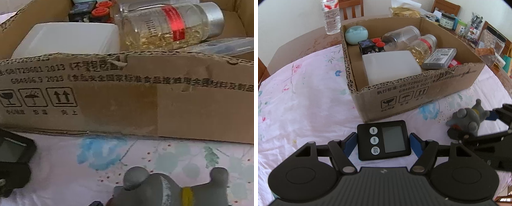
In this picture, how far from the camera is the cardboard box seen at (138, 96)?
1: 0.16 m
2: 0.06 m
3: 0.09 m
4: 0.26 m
1
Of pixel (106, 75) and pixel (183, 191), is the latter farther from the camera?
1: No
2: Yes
1
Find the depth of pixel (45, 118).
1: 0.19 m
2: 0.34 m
1
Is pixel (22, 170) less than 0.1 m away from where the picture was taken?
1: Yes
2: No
2
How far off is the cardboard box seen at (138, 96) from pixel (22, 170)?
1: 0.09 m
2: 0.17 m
1
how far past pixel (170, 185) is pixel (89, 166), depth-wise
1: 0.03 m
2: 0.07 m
2
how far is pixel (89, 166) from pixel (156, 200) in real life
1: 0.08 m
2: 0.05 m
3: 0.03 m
1
